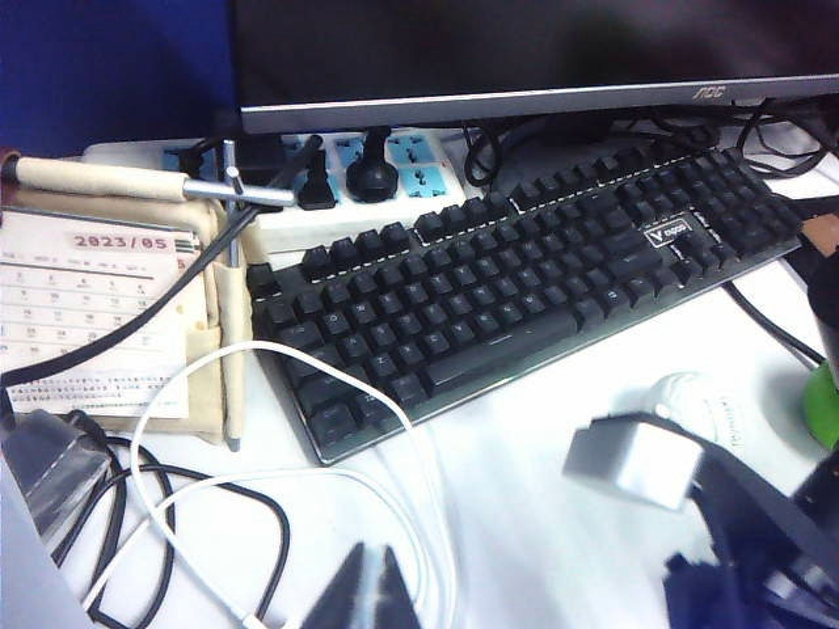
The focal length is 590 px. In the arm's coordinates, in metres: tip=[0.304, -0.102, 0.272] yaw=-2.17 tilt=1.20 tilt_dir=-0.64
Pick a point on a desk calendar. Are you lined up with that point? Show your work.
Desk calendar: at (100, 307)
Going straight down, the gripper lands: below the image
Error right in the image ≈ -0.138 m
Error up in the image ≈ 0.155 m
Image right, in the arm's axes = (cos(yaw), sin(yaw)) = (cos(-2.17), sin(-2.17)) = (-0.564, -0.826)
Image up, in the arm's axes = (-sin(yaw), cos(yaw)) = (0.826, -0.564)
Move = error right × image right + error up × image up = -0.138 × (-0.564, -0.826) + 0.155 × (0.826, -0.564) = (0.206, 0.027) m
New position = tip + move = (0.304, -0.102) + (0.206, 0.027) = (0.510, -0.075) m
Length of the move = √(0.206² + 0.027²) = 0.208 m
Lined up (within 0.02 m)? 0.208 ≥ 0.02, so no
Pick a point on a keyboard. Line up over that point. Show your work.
Keyboard: at (526, 296)
Going straight down, the gripper lands: below the image
Error right in the image ≈ 0.095 m
Error up in the image ≈ 0.238 m
Image right, in the arm's axes = (cos(yaw), sin(yaw)) = (cos(-2.17), sin(-2.17)) = (-0.564, -0.826)
Image up, in the arm's axes = (-sin(yaw), cos(yaw)) = (0.826, -0.564)
Move = error right × image right + error up × image up = 0.095 × (-0.564, -0.826) + 0.238 × (0.826, -0.564) = (0.143, -0.213) m
New position = tip + move = (0.304, -0.102) + (0.143, -0.213) = (0.447, -0.315) m
Length of the move = √(0.143² + (-0.213)²) = 0.257 m
Already lined up (within 0.02 m)? 0.257 ≥ 0.02, so no
